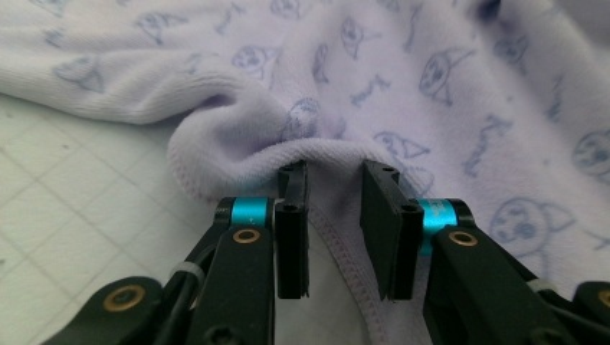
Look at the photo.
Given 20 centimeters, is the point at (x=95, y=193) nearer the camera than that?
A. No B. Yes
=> B
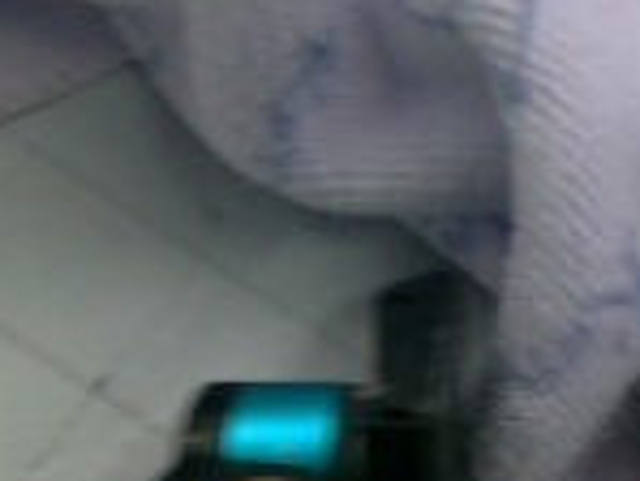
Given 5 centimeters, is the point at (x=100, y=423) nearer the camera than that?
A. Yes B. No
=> B
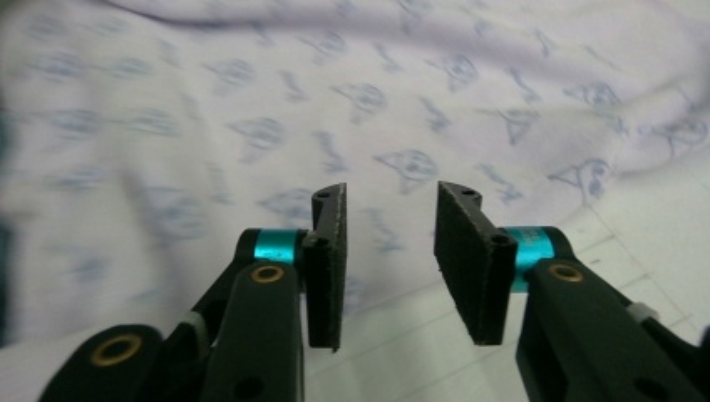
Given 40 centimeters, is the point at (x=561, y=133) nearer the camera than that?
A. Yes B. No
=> A
